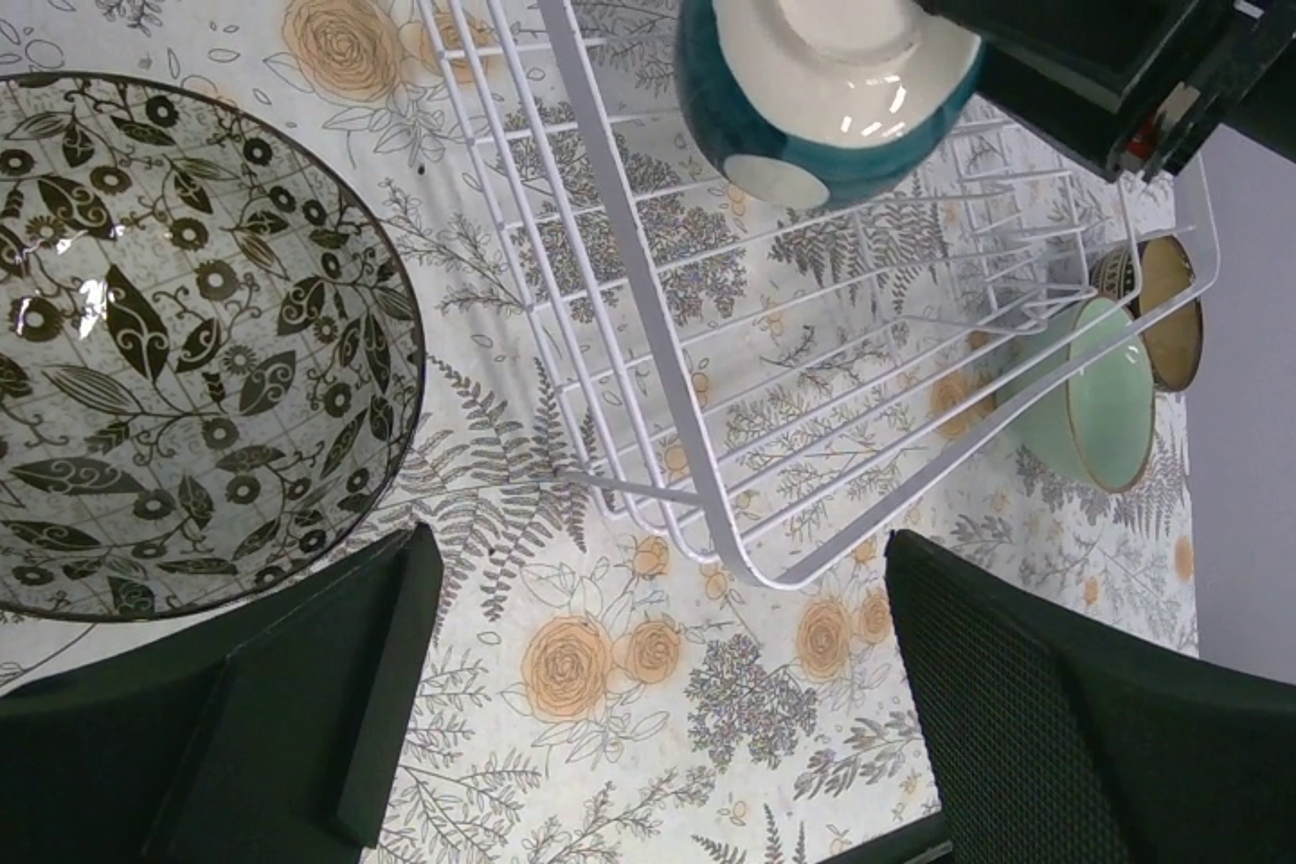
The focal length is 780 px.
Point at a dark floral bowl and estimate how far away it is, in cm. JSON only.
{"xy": [162, 341], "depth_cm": 20.6}
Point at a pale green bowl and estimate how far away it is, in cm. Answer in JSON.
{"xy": [1095, 400], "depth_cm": 50.4}
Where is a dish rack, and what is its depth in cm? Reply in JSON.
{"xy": [767, 422], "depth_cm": 37.3}
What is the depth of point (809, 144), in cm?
25.9
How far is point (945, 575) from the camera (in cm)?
11.7
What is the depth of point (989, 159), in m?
0.511
